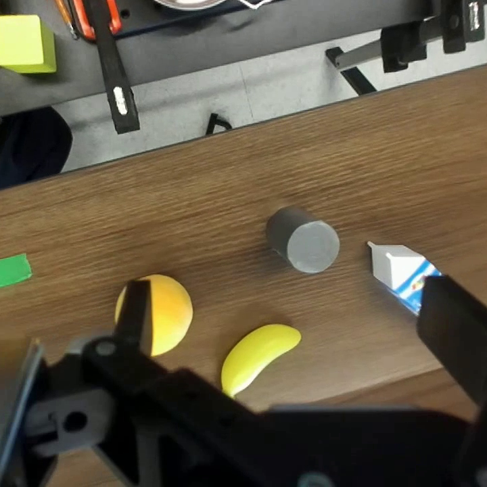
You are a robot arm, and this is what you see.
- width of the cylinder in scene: 4.1 centimetres.
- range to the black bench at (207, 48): 39.7 centimetres.
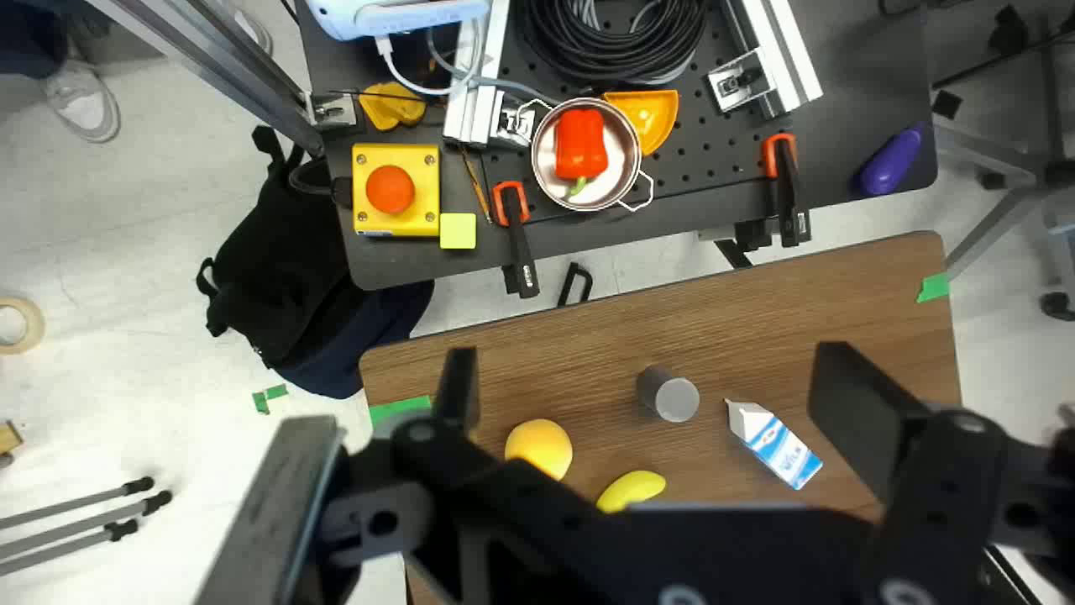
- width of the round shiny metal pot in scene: 10.1 centimetres.
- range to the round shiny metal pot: 58.1 centimetres.
